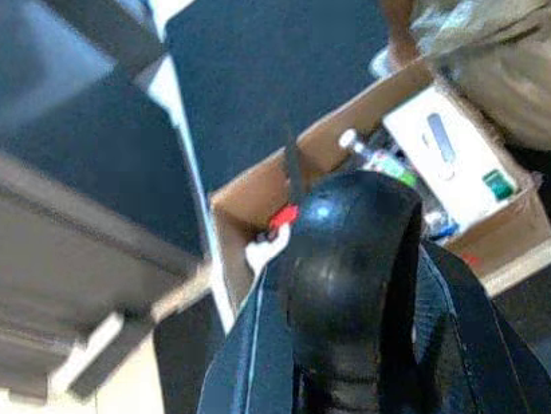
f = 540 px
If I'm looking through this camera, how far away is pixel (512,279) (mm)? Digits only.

836

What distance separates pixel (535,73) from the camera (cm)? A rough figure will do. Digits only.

69

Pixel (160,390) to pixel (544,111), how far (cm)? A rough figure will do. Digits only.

90

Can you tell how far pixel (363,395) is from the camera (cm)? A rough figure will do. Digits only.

7

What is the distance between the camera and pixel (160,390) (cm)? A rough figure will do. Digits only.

114

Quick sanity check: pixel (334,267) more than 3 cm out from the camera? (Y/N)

Y.

